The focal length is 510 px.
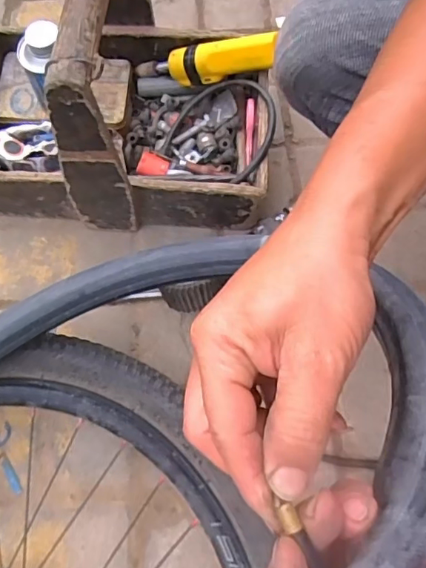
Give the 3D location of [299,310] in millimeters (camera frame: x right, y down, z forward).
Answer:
(34, 9, 218)

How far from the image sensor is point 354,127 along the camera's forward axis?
255 millimetres

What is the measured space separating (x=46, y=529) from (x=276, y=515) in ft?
1.257

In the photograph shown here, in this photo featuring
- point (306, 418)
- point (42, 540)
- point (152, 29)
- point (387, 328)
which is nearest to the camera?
point (306, 418)

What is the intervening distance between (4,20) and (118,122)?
0.305 m

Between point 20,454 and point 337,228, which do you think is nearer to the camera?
point 337,228

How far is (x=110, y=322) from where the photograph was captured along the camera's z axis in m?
0.578

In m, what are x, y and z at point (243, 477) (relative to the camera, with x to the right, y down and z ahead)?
(0.011, 0.076, 0.225)

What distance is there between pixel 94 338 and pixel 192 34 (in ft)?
1.255

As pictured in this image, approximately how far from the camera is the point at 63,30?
1.190ft

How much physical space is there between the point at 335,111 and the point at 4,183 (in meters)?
0.351

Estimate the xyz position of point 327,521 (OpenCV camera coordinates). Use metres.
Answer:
(0.042, 0.090, 0.222)

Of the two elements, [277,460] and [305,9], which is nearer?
[277,460]

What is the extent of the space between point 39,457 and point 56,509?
0.051 meters

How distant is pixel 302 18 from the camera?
380mm

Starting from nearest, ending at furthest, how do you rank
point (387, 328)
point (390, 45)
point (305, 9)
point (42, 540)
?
point (390, 45), point (387, 328), point (305, 9), point (42, 540)

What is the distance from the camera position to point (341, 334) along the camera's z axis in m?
0.218

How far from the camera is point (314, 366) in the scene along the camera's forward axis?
0.214 metres

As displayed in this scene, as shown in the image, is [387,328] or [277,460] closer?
[277,460]

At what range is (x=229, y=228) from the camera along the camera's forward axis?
2.017 feet

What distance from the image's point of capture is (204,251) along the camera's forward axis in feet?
1.485

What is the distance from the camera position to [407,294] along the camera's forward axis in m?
0.338

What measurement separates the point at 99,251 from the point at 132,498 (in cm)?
26.6
